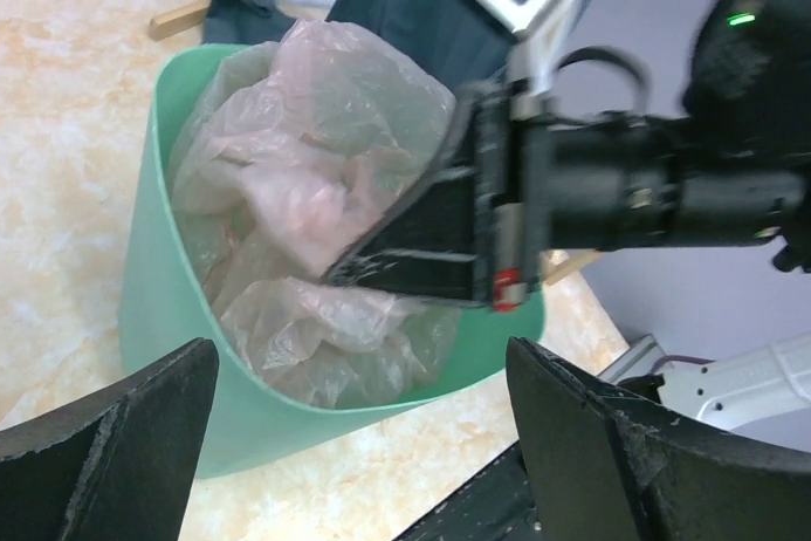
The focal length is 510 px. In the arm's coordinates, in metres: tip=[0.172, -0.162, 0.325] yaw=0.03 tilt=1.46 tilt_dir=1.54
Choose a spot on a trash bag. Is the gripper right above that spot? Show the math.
Trash bag: at (309, 139)
Going straight down, the gripper lands at: (281, 412)
Offset right in the picture ≈ -0.006 m, ignoring height (the point only appears right of the landing spot because of the viewpoint)
Offset up in the picture ≈ 0.129 m
Picture right, in the arm's axes = (cos(yaw), sin(yaw)) = (cos(0.03), sin(0.03)) = (1.000, 0.030)
Picture up, in the arm's axes = (-sin(yaw), cos(yaw)) = (-0.030, 1.000)
Move = offset right * picture right + offset up * picture up = -0.006 * (1.000, 0.030) + 0.129 * (-0.030, 1.000) = (-0.010, 0.129) m
Target = tip + move = (0.172, -0.162) + (-0.010, 0.129) = (0.162, -0.033) m
Distance to move = sqrt((-0.010)^2 + 0.129^2) = 0.129 m
Lined up (within 0.02 m)? 0.129 >= 0.02, so no
